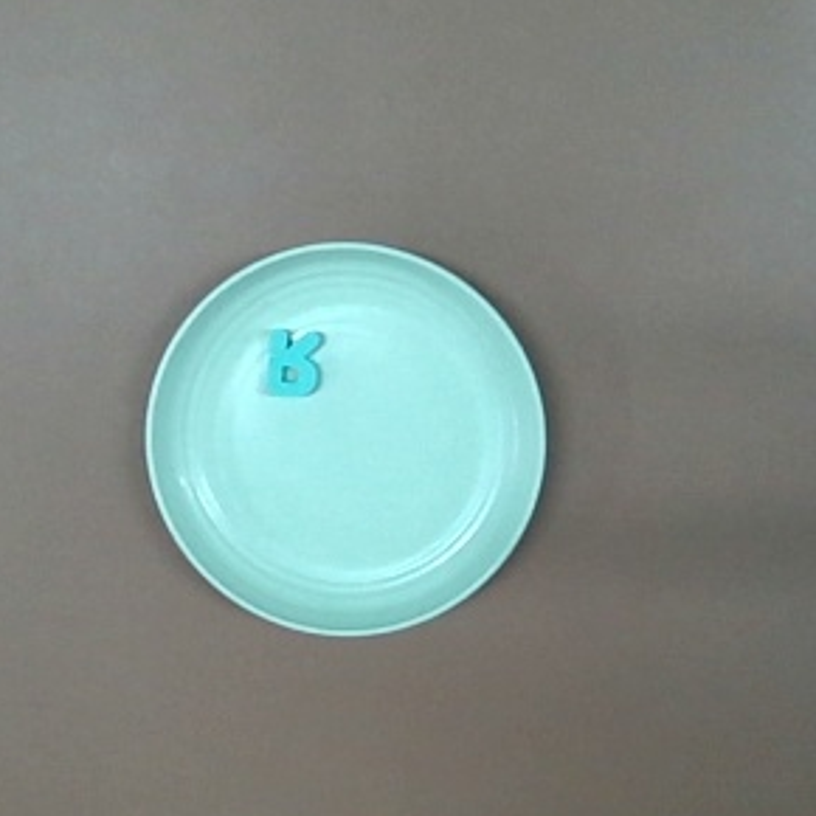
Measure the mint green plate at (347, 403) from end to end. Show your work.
Real size ≈ 20.0 cm
Edge pixels: (147, 438), (544, 438)
Size in the image = 544 − 147 = 397 px
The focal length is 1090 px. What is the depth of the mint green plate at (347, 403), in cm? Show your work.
Depth = focal length × real size ÷ size in the image = 1090 × 20.0 ÷ 397 = 54.9 cm
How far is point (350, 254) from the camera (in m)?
0.531
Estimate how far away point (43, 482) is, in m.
0.586
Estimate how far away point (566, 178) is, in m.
0.540
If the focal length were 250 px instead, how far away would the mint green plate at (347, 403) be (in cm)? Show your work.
Depth = focal length × real size ÷ size in the image = 250 × 20.0 ÷ 397 = 12.6 cm
